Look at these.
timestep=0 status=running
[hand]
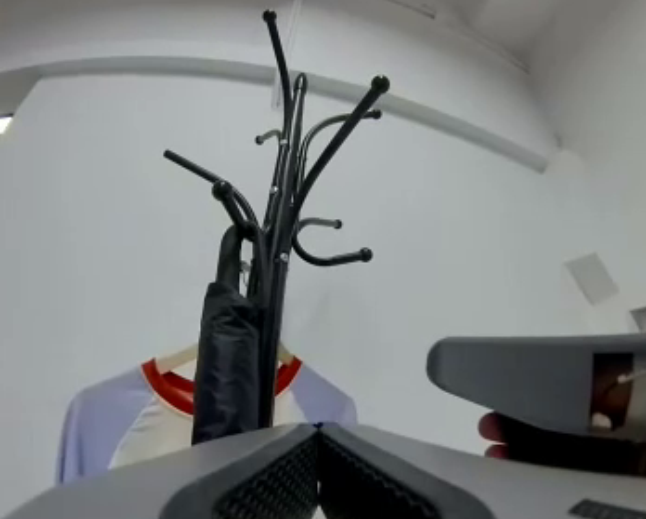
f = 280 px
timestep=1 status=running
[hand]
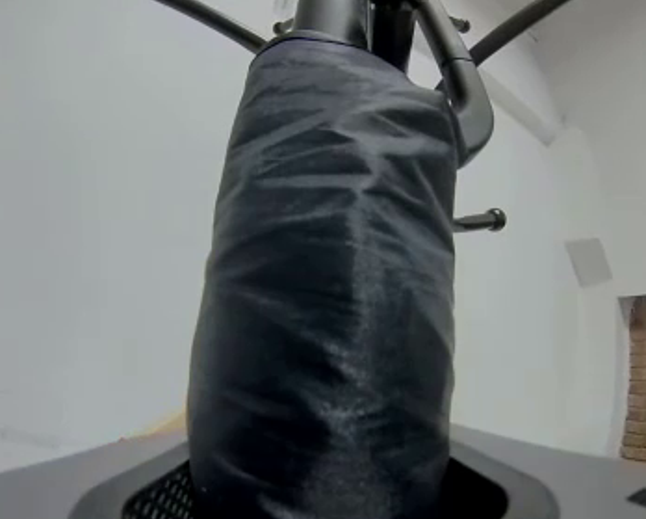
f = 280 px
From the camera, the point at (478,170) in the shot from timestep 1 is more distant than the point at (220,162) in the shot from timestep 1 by 0.320 meters.
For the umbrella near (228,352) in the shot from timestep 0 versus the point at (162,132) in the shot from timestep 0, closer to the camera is the umbrella near (228,352) in the shot from timestep 0.
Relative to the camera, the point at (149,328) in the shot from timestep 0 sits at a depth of 0.579 meters.
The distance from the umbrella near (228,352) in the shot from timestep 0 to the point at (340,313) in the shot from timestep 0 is 0.463 meters.
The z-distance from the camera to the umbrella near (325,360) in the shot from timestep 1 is 0.052 meters.
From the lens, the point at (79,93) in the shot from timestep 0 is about 0.785 meters away.
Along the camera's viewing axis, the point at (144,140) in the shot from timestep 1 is 0.422 meters out.
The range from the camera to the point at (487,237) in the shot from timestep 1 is 0.742 meters.
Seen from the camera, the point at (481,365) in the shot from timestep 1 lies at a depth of 0.644 meters.
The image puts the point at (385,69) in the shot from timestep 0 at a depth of 1.066 meters.
